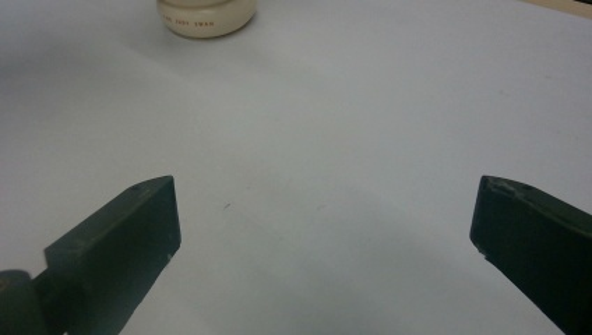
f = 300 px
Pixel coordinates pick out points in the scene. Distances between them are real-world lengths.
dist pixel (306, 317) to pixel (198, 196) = 101 mm
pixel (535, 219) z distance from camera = 72 mm
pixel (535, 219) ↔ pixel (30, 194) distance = 272 mm
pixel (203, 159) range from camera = 219 mm
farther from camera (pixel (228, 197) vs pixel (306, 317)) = Pixel (228, 197)
